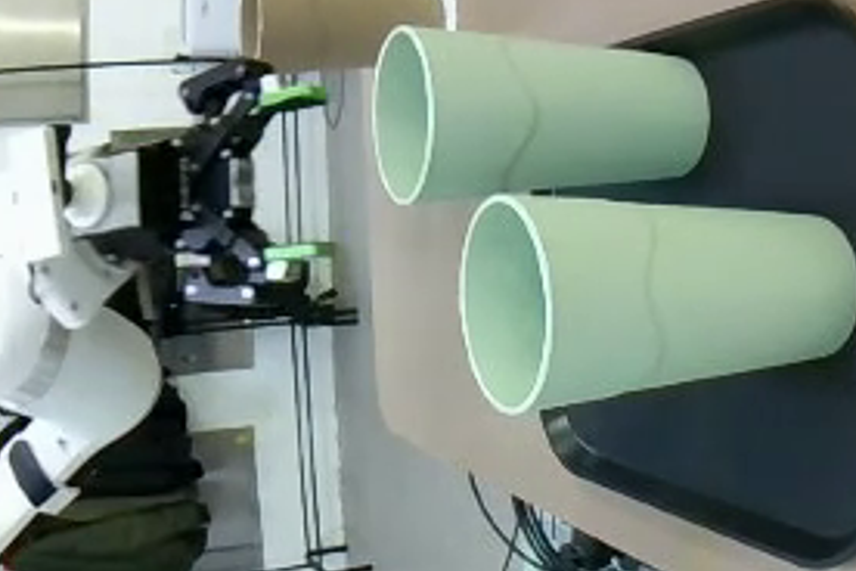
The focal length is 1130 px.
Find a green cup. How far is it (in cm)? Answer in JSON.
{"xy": [584, 296], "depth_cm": 40.8}
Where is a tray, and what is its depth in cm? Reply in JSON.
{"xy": [770, 457], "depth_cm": 55.3}
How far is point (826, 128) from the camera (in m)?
0.481
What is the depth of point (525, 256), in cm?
46.7
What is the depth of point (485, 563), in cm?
315.5
